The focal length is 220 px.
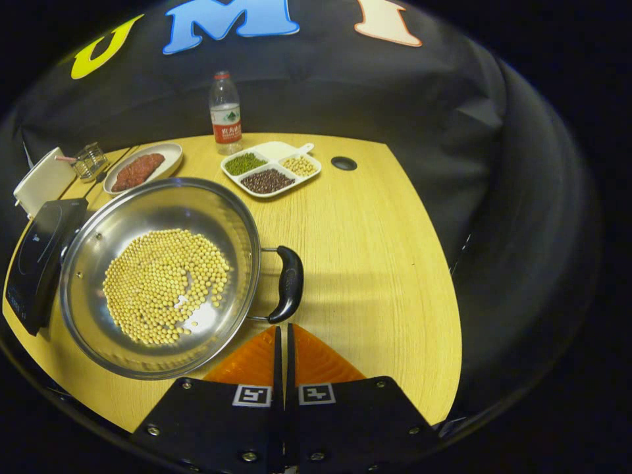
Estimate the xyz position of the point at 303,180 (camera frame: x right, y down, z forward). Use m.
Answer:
(-0.018, -0.104, 0.334)

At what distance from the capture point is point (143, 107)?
0.33m

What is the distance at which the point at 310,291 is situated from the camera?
22.7cm

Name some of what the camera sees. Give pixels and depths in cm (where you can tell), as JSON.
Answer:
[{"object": "white toaster", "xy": [46, 188]}, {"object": "small wire basket", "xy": [92, 160]}, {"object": "black induction cooktop", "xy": [36, 249]}, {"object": "water bottle", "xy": [225, 112]}, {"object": "wooden table", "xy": [384, 264], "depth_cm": 26.2}, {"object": "steel pot", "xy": [120, 330], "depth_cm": 13.8}]

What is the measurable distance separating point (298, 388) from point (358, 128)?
1.888 feet

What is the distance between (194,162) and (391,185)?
41.2cm

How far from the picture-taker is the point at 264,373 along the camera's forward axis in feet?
0.27

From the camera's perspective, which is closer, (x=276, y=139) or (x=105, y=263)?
(x=105, y=263)

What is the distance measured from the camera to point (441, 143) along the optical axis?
1.497ft

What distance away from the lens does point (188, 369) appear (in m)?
0.10

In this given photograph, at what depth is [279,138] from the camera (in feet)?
1.53

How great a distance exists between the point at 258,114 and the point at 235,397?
0.58 meters

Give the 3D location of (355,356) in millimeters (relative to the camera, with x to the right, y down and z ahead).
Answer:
(46, 136, 183)

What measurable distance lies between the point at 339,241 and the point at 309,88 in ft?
1.39

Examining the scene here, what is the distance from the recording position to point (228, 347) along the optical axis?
17.0 cm

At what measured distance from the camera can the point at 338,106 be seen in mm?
428

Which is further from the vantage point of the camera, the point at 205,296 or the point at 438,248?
the point at 438,248

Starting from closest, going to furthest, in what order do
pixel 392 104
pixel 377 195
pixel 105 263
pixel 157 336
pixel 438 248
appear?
pixel 157 336
pixel 105 263
pixel 438 248
pixel 377 195
pixel 392 104
